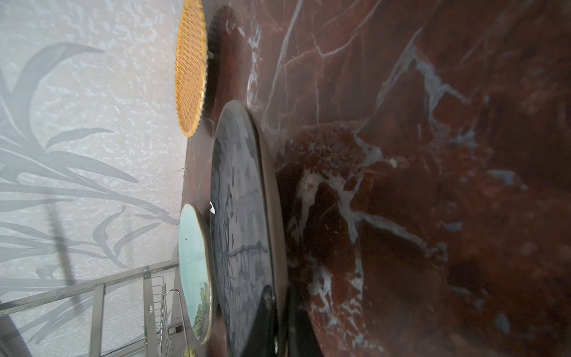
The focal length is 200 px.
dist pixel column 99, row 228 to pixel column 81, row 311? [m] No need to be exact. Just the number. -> 0.31
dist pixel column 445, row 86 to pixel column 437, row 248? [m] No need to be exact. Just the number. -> 0.06
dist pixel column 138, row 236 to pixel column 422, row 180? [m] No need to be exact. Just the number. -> 0.64
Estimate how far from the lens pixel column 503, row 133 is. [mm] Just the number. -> 63
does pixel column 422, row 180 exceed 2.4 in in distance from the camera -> Yes.
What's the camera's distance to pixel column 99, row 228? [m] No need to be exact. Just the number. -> 0.47
